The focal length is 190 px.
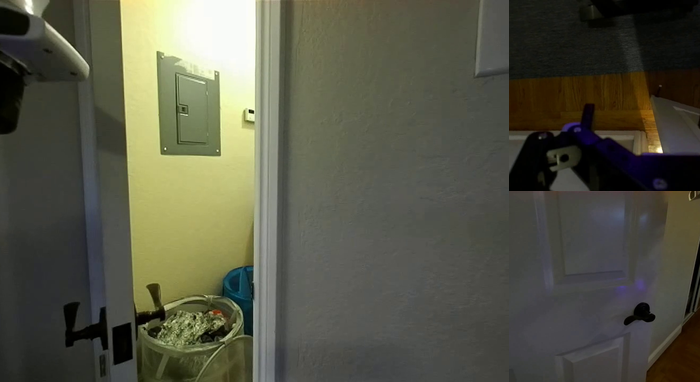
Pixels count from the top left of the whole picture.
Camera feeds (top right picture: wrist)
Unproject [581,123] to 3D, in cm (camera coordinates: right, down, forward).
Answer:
(-1.4, 1.8, 12.6)

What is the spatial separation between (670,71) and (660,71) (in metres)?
0.061

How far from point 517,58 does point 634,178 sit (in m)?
1.458

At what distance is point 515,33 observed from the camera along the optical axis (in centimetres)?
133.5

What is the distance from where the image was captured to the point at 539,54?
4.360ft

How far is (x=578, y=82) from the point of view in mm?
1317

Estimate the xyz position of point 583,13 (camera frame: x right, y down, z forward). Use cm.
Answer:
(-12.5, -49.4, 117.4)

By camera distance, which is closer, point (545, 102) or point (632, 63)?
point (632, 63)

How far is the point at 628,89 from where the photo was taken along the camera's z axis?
1263 millimetres

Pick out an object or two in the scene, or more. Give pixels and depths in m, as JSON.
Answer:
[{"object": "dark grey rug", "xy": [534, 42], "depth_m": 1.320}]

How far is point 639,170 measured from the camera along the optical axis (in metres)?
0.074

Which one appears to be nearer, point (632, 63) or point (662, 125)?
point (662, 125)

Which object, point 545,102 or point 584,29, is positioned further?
point 545,102

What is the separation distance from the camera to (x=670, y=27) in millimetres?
1144

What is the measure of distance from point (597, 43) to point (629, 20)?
9.51 inches

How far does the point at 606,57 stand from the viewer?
1252 mm

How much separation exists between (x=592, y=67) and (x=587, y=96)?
19.8cm

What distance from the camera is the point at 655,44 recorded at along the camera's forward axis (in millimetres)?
1178
